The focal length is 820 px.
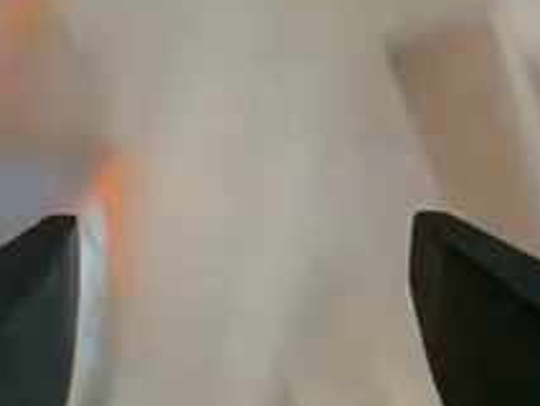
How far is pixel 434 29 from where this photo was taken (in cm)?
29.4

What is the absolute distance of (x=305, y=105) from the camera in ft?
0.960

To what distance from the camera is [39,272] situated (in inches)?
3.29

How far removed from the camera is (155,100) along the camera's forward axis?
29.2cm

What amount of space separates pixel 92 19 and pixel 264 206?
91 mm

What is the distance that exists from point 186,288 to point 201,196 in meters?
0.039

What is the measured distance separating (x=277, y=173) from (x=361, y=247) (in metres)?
0.047

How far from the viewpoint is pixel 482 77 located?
300 millimetres

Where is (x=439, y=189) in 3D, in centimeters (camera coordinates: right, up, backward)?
(6.1, 0.6, -31.3)

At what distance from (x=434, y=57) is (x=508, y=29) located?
2.7 centimetres

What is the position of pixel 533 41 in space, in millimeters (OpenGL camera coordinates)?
(92, 57, -296)

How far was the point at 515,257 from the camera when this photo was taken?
96 millimetres

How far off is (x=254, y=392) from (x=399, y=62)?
14.2cm

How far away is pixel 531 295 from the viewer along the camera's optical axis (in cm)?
8.5

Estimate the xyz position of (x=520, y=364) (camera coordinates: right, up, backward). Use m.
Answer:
(0.024, -0.015, -0.084)

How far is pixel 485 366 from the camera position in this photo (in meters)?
0.091

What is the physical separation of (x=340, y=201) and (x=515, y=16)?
0.297 ft

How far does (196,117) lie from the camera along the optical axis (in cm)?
29.3
